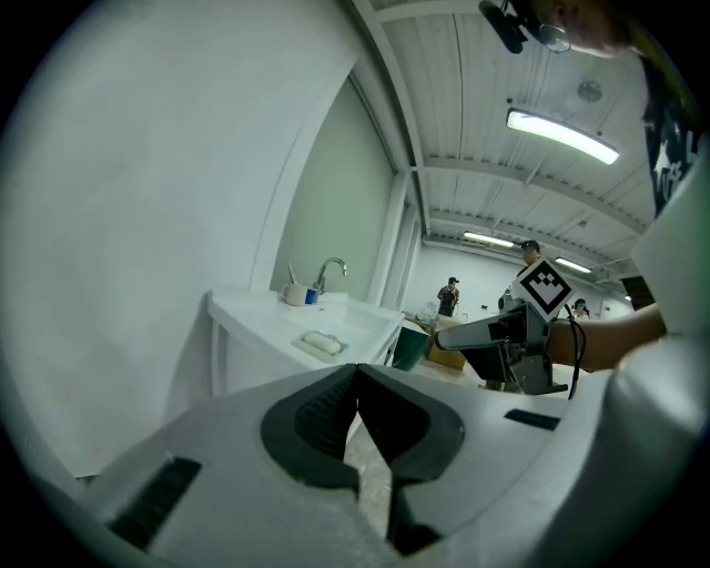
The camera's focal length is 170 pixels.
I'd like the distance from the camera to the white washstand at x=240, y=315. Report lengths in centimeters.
40.2 centimeters or so.

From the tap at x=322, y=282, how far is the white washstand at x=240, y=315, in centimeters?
Straight line: 52.7 centimeters.

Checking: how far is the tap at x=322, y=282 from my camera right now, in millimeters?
It's roughly 904 millimeters from the lens.

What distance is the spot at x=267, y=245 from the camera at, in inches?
23.6 inches.

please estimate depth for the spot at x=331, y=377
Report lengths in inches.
About 3.4 inches from the camera.

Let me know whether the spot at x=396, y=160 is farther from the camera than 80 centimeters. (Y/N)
Y.

